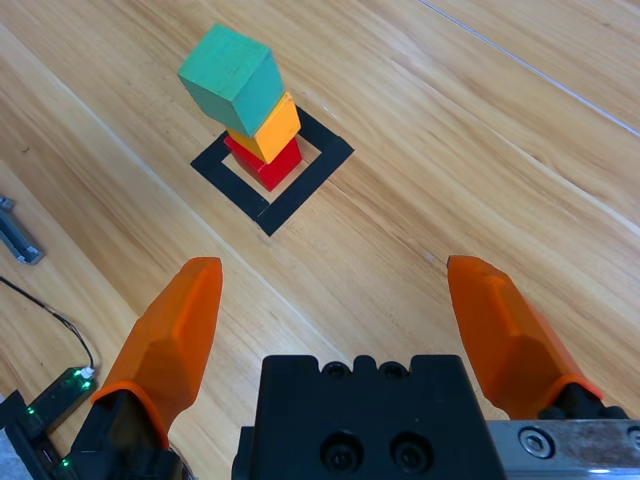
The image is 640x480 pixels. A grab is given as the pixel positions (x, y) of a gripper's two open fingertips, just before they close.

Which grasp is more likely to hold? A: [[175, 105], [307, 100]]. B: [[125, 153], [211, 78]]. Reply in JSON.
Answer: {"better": "A", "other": "finger_hits_object"}

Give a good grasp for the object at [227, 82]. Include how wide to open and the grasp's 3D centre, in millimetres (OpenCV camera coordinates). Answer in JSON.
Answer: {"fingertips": [[183, 135], [292, 52]], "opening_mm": 89, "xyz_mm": [-52, -99, 250]}

